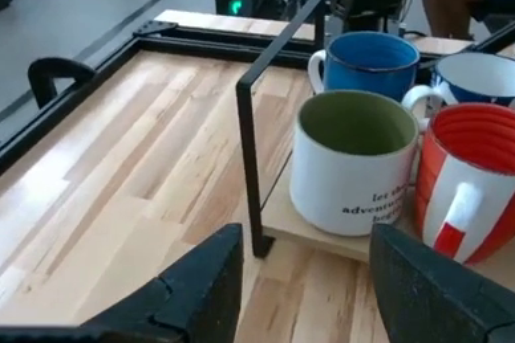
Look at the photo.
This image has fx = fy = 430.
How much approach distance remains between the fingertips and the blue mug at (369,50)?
About 34.2 cm along the axis.

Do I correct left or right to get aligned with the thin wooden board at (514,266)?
Easy: right.

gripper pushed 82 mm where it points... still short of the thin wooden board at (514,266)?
Yes.

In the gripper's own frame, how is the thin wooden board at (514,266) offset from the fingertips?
It's 18.0 cm right, 13.3 cm down and 19.6 cm forward in the gripper's frame.

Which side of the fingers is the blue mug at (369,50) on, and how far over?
It's 8.3 cm right.

